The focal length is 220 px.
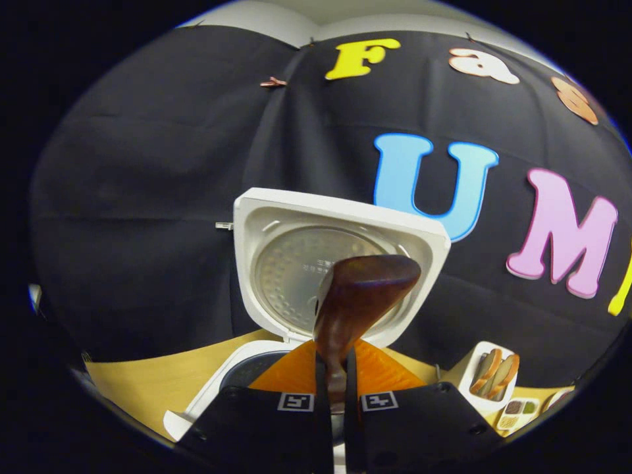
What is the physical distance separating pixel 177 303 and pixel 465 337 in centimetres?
110.4

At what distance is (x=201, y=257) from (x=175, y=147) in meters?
0.56

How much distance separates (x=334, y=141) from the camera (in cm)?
59.9

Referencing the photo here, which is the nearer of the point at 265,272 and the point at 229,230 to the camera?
the point at 265,272

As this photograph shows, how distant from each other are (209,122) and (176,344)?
1118 millimetres

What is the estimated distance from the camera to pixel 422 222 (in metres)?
0.19

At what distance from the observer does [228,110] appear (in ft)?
2.22

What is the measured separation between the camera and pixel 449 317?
0.45 m

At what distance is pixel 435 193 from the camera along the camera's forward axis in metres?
0.47

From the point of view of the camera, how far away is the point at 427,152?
0.47 meters

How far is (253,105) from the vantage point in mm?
685

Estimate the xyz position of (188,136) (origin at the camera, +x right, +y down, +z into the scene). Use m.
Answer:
(-0.540, -0.470, 0.661)

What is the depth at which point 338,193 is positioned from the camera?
2.030ft

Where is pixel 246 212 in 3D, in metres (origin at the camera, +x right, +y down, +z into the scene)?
(-0.071, -0.028, 0.207)

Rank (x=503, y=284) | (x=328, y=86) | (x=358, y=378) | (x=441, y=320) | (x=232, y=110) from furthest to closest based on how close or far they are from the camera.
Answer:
(x=232, y=110) → (x=328, y=86) → (x=441, y=320) → (x=503, y=284) → (x=358, y=378)

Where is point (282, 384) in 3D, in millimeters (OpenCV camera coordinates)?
(-18, 78, 75)

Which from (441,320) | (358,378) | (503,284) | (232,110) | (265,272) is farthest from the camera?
(232,110)

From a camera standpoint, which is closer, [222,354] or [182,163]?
[222,354]

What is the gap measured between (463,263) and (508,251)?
133 mm

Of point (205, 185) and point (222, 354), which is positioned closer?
point (222, 354)

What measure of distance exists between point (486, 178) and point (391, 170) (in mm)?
268

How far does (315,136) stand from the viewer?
24.10 inches

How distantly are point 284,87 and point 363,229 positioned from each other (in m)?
0.81
